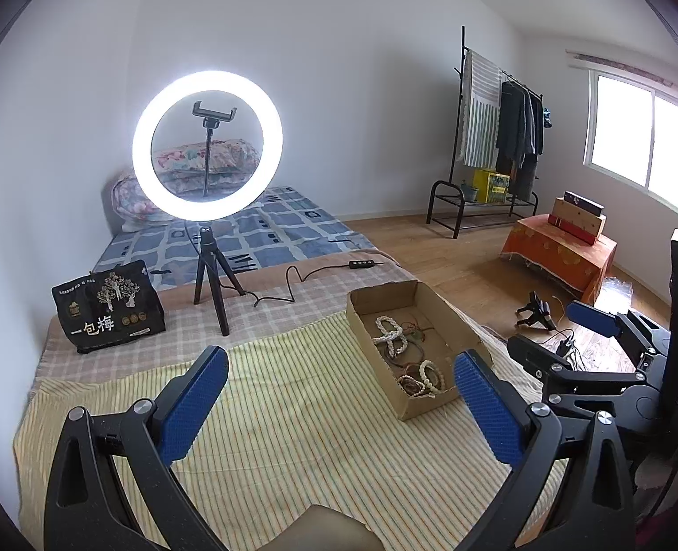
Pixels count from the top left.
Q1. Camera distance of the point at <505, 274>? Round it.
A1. It's 1.4 m away.

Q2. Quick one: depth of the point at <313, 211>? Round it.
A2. Roughly 1.2 m from the viewpoint.

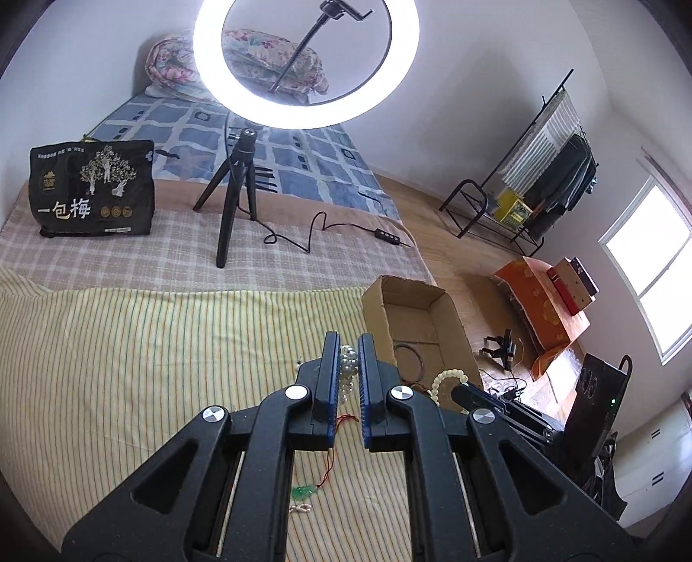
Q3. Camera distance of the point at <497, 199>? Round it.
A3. It's 1.9 m away.

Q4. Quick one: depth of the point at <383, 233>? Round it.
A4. Roughly 0.6 m from the viewpoint.

